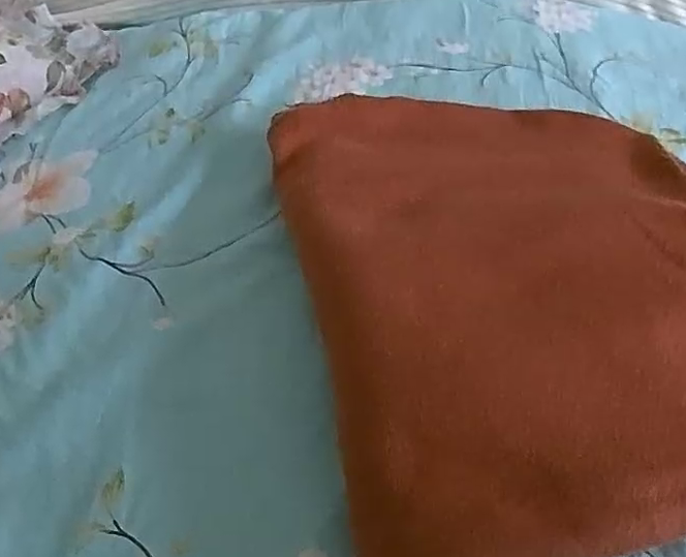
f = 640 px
<question>Find a turquoise flowered sheet. Give the pixel, then the depth in meters.</question>
<answer>(75, 409), 0.268 m</answer>
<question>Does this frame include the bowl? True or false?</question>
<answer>False.</answer>
<question>Locate a rust-orange cloth with one point.</question>
<answer>(551, 337)</answer>
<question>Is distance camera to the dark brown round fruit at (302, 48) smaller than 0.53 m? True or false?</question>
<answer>No dark brown round fruit visible.</answer>
